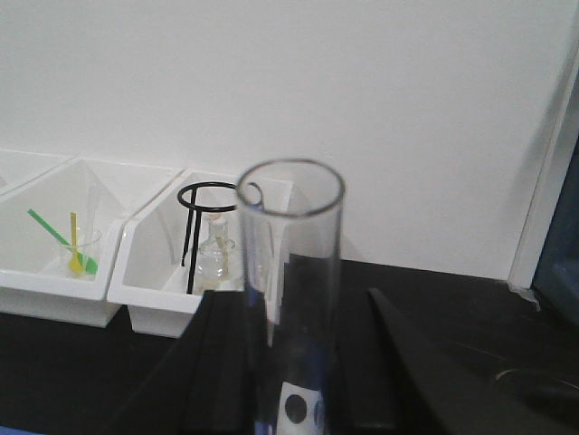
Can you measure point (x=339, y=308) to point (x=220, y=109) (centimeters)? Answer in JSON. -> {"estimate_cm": 52.7}
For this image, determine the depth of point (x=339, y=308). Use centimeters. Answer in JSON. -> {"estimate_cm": 9.9}
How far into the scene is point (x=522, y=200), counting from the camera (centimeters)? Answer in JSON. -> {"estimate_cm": 58.9}
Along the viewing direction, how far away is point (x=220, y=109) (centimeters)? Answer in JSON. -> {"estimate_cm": 59.4}
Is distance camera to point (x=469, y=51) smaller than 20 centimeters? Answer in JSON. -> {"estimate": false}
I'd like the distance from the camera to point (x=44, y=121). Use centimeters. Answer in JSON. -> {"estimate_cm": 63.3}
